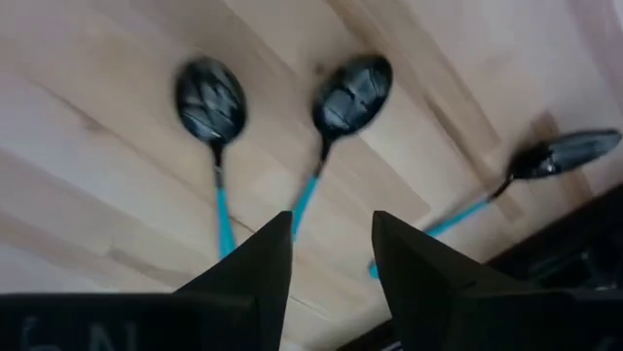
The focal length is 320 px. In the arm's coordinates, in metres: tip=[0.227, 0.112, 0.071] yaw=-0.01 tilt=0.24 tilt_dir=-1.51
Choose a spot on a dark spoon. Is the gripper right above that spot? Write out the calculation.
Dark spoon: at (210, 101)
Where the gripper would land: (328, 135)
Error right in the picture ≈ -0.055 m
Error up in the picture ≈ 0.021 m
Picture right, in the arm's axes = (cos(yaw), sin(yaw)) = (cos(-0.01), sin(-0.01)) = (1.000, -0.010)
Picture up, in the arm's axes = (-sin(yaw), cos(yaw)) = (0.010, 1.000)
Move = error right · picture right + error up · picture up = -0.055 · (1.000, -0.010) + 0.021 · (0.010, 1.000) = (-0.055, 0.022) m
Target = tip + move = (0.227, 0.112) + (-0.055, 0.022) = (0.172, 0.134) m
Distance to move = √((-0.055)² + 0.022²) = 0.059 m
Lined up (within 0.02 m)? 0.059 ≥ 0.02, so no
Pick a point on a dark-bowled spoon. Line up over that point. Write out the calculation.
Dark-bowled spoon: at (563, 154)
Where the gripper would land: (328, 135)
Error right in the picture ≈ 0.138 m
Error up in the picture ≈ -0.018 m
Picture right, in the arm's axes = (cos(yaw), sin(yaw)) = (cos(-0.01), sin(-0.01)) = (1.000, -0.010)
Picture up, in the arm's axes = (-sin(yaw), cos(yaw)) = (0.010, 1.000)
Move = error right · picture right + error up · picture up = 0.138 · (1.000, -0.010) + (-0.018) · (0.010, 1.000) = (0.138, -0.019) m
Target = tip + move = (0.227, 0.112) + (0.138, -0.019) = (0.365, 0.093) m
Distance to move = √(0.138² + (-0.019)²) = 0.139 m
Lined up to begin with (within 0.02 m)? 0.139 ≥ 0.02, so no
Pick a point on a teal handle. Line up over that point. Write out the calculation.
Teal handle: at (446, 224)
Where the gripper would land: (328, 135)
Error right in the picture ≈ 0.086 m
Error up in the picture ≈ -0.076 m
Picture right, in the arm's axes = (cos(yaw), sin(yaw)) = (cos(-0.01), sin(-0.01)) = (1.000, -0.010)
Picture up, in the arm's axes = (-sin(yaw), cos(yaw)) = (0.010, 1.000)
Move = error right · picture right + error up · picture up = 0.086 · (1.000, -0.010) + (-0.076) · (0.010, 1.000) = (0.085, -0.077) m
Target = tip + move = (0.227, 0.112) + (0.085, -0.077) = (0.312, 0.035) m
Distance to move = √(0.085² + (-0.077)²) = 0.115 m
Lined up to begin with (within 0.02 m)? 0.115 ≥ 0.02, so no
